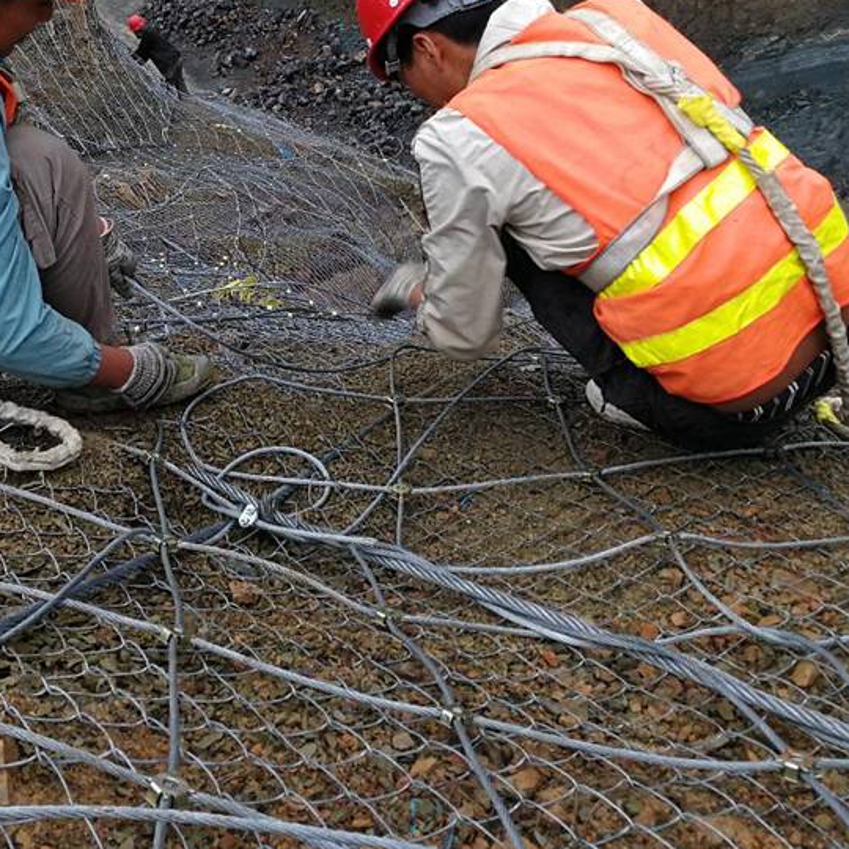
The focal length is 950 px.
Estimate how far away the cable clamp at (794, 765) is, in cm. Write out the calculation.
Edge pixels: (778, 763), (814, 763)
True size: about 6.0 cm
Size in pixels = 814 - 778 = 36 px
Distance from the camera = focal length * true size / size in pixels = 950 * 6.0 / 36 = 158.3 cm
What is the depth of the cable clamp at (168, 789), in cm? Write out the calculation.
Edge pixels: (149, 789), (188, 789)
True size: about 6.1 cm
Size in pixels = 188 - 149 = 39 px
Distance from the camera = focal length * true size / size in pixels = 950 * 6.1 / 39 = 148.6 cm
